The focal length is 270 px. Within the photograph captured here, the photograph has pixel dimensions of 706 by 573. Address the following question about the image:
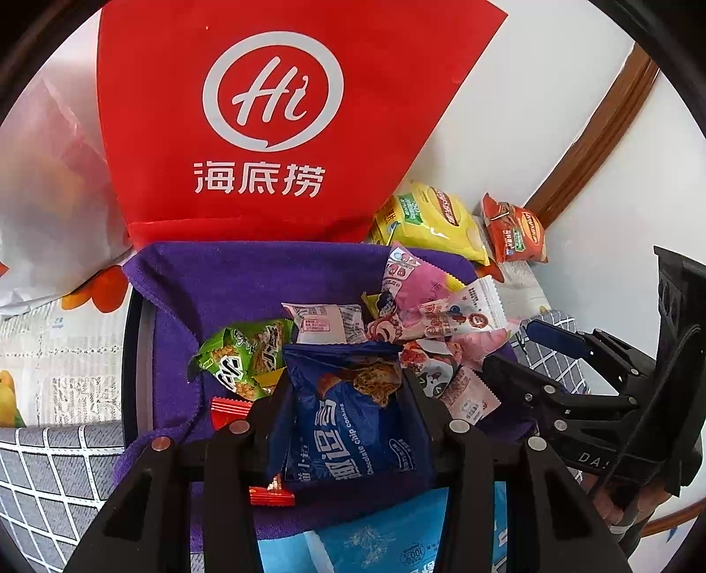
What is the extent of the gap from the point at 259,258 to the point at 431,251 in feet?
0.58

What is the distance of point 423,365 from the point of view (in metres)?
0.16

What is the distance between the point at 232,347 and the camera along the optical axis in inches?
5.29

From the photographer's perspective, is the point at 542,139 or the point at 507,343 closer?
the point at 507,343

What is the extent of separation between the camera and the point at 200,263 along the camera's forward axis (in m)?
0.19

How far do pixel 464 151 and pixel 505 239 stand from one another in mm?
157

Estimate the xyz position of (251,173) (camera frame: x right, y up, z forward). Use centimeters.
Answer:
(-6.7, 9.2, 16.4)

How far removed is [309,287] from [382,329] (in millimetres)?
79

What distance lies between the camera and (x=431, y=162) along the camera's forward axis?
0.35m

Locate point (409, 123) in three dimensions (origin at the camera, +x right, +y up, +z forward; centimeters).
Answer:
(4.2, 12.6, 15.2)

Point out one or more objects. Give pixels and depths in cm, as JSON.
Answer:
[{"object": "red packet", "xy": [227, 408], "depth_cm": 15.2}, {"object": "red paper bag", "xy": [265, 124], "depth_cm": 13.4}, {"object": "blue chocolate chip cookie packet", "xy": [349, 423], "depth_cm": 9.3}, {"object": "yellow chip bag", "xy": [428, 216], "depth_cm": 29.5}, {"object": "purple cloth", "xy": [247, 273], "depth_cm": 21.5}, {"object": "light blue pack", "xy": [388, 533], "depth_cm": 10.9}]

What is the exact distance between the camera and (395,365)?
0.365 feet

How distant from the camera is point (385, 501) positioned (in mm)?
139

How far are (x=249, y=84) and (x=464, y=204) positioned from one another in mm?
438

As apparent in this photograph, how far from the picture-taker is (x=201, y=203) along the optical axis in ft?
0.56

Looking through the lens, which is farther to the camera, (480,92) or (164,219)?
(480,92)

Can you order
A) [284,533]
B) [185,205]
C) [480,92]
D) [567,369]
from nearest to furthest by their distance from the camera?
[284,533] < [185,205] < [480,92] < [567,369]

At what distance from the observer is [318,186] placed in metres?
0.19
